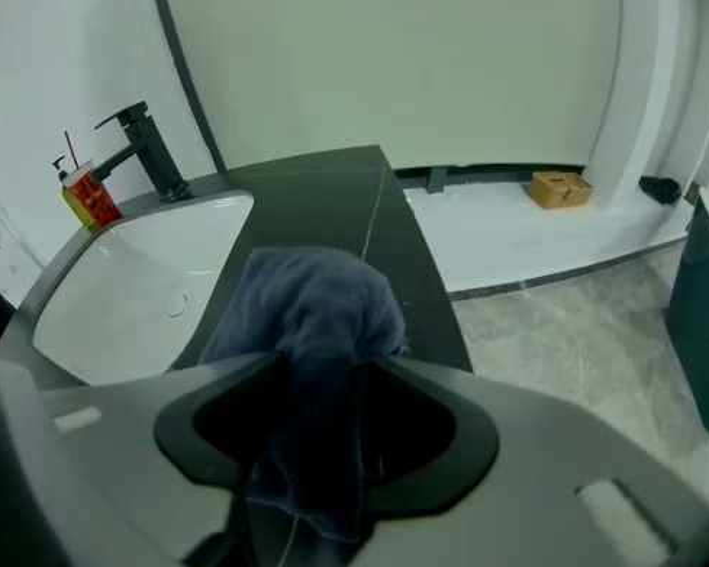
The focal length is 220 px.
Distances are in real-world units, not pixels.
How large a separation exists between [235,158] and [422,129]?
0.602m

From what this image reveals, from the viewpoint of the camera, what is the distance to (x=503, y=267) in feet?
2.591

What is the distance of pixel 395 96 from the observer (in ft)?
1.477

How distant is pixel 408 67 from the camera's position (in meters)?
0.386

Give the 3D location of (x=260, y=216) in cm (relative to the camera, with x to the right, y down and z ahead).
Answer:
(-9.2, -6.4, 19.3)

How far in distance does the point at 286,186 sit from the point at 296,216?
6.9cm

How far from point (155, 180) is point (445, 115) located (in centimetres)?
73.1

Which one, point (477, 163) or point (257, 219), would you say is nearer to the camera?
point (257, 219)

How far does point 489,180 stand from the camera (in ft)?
2.273

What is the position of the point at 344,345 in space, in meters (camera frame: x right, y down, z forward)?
(-0.004, 0.028, 0.098)

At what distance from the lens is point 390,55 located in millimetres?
361

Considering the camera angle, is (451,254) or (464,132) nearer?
(464,132)

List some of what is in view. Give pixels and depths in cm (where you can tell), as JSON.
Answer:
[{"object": "counter", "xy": [342, 195], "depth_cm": 20.3}, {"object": "basin", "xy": [134, 290]}, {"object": "cloth", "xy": [309, 296], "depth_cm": 10.1}]

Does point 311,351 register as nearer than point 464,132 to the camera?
Yes

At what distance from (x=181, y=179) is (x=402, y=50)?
1.949 feet

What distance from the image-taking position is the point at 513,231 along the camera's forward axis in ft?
1.987

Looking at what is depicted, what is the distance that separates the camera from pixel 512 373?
0.754m

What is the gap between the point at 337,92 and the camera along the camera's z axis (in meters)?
0.433
